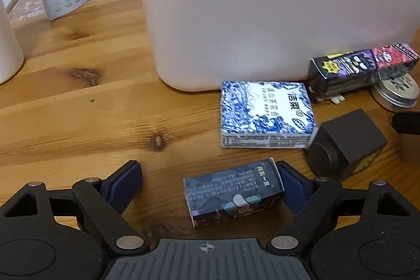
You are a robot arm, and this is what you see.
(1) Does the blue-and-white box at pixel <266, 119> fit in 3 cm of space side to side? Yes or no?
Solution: no
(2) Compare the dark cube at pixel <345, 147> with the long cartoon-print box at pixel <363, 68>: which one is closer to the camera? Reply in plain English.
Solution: The dark cube is in front.
